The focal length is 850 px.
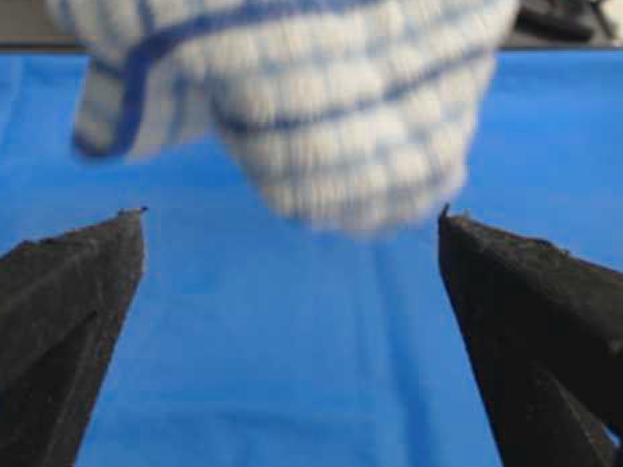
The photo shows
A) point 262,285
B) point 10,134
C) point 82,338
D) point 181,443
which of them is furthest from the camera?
point 10,134

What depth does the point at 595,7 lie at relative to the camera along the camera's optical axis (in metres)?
0.84

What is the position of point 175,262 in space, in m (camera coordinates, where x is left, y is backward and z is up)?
(0.088, -0.549, -0.019)

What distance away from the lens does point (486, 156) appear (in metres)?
0.64

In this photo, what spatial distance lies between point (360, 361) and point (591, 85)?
34.9cm

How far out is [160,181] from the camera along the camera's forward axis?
608mm

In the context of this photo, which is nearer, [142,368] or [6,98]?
[142,368]

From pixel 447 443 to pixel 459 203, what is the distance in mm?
201

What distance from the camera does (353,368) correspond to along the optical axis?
49.1 cm

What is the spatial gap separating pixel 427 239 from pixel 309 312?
10.5cm

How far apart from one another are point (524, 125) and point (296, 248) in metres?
0.23

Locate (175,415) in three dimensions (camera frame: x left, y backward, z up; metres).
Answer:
(0.073, -0.461, -0.098)

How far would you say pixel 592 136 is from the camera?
66.4 centimetres

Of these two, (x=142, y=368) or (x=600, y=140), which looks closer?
(x=142, y=368)

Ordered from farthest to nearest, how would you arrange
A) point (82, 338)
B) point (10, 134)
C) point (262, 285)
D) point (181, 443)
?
point (10, 134) > point (262, 285) > point (181, 443) > point (82, 338)

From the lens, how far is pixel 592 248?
0.57m

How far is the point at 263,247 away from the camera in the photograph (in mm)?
563

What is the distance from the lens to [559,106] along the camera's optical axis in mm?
689

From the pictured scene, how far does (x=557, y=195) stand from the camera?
614 mm

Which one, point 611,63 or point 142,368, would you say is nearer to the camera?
point 142,368

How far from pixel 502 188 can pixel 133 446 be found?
0.32 m

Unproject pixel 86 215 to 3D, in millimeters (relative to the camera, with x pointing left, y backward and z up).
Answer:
(154, -579, 12)

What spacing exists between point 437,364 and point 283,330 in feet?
0.30
